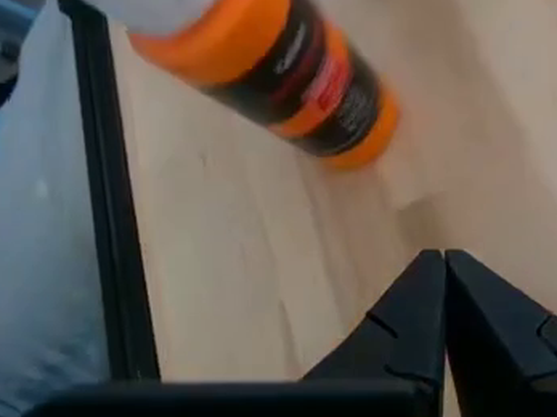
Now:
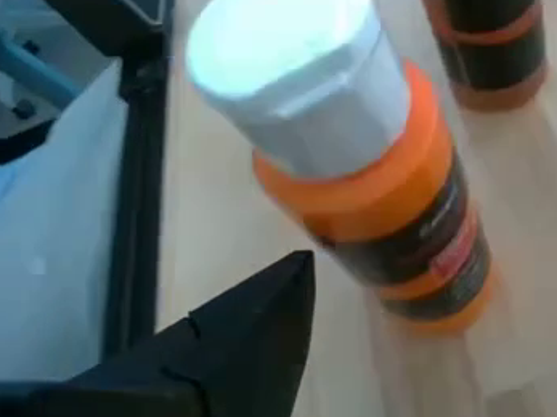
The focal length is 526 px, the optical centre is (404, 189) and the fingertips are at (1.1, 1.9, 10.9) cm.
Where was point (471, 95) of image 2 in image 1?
out of view
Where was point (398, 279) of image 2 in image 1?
[283, 117]
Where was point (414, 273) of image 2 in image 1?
[294, 109]
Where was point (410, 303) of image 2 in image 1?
[308, 138]
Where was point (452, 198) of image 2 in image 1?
[304, 41]
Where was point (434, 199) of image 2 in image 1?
[277, 40]
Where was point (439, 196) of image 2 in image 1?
[282, 37]
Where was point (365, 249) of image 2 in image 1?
[237, 92]
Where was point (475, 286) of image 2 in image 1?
[368, 118]
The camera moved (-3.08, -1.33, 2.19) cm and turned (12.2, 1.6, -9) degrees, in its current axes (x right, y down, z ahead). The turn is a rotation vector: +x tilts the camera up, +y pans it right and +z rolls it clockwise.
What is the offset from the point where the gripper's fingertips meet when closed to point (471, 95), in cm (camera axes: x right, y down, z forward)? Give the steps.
In image 1: out of view, so can't triangulate
Estimated depth: about 17.0 cm
Right of the camera = (x - centre x) * depth / focal length = (471 - 404) * 17.0 / 526 = 2.2 cm
Down from the camera = (y - centre y) * depth / focal length = (95 - 189) * 17.0 / 526 = -3.0 cm
Offset = (right, down, depth) - fingertips = (2.2, -3.0, 17.0) - (1.1, 1.9, 10.9) = (1.1, -4.9, 6.1) cm
Between the fingers? no
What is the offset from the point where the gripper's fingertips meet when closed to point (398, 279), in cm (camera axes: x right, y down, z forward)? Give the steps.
In image 1: (283, 117)
Lens distortion: small
With the camera's turn undone = (283, 117) rotated by (-12.2, -1.6, 9) degrees = (273, 210)
Disparity in x = 273 - 398 = -125 px
Pixels from centre = 273 - 404 = -131 px
Depth = (focal length * move right - pixels from centre * move ahead) / disparity = (526 * (-3.08) - (-131) * 2.19) / (-125) = (-1620.08 - (-286.89)) / (-125) = -1333.19 / (-125) = 10.7 cm
Right of the camera = (x - centre x) * depth / focal length = (398 - 404) * 10.7 / 526 = -0.1 cm
Down from the camera = (y - centre y) * depth / focal length = (279 - 189) * 10.7 / 526 = 1.8 cm
Offset = (right, down, depth) - fingertips = (-0.1, 1.8, 10.7) - (1.1, 1.9, 10.9) = (-1.2, -0.1, -0.2) cm
Between the fingers? yes
